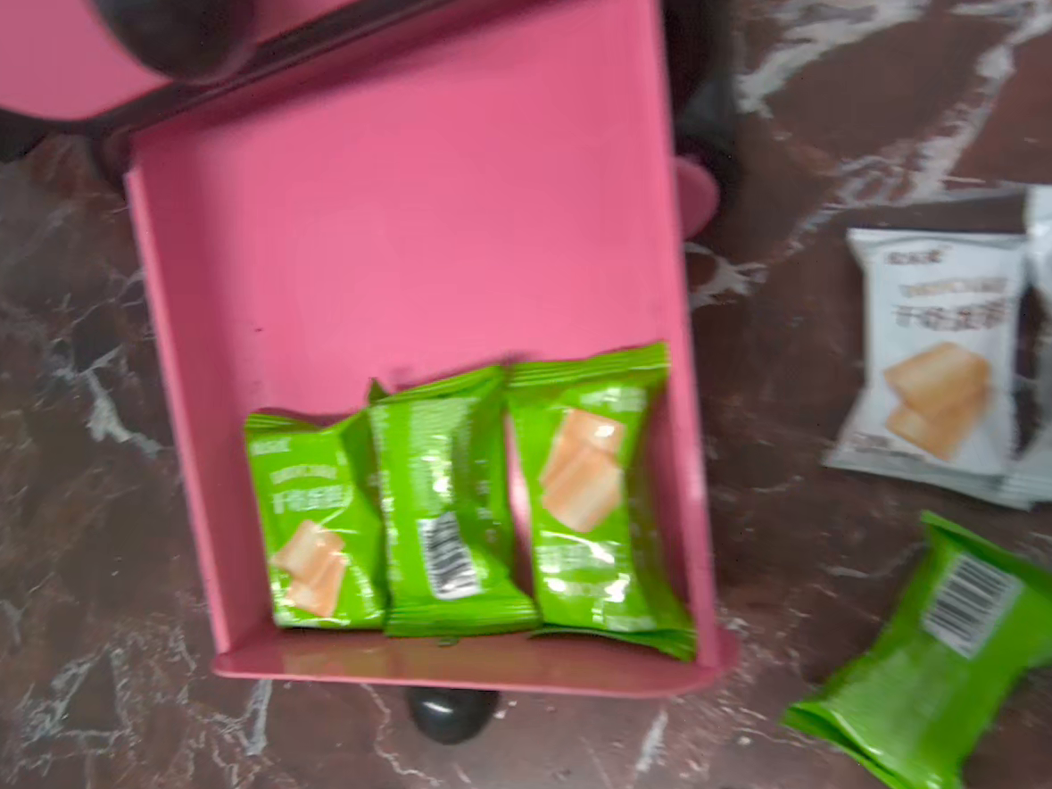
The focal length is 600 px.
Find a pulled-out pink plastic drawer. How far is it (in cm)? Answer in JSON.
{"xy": [407, 217], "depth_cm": 19.6}
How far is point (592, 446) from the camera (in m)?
0.169
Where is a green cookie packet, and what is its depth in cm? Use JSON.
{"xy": [990, 618], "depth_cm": 15.5}
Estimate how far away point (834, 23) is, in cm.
22.6
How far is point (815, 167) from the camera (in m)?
0.220
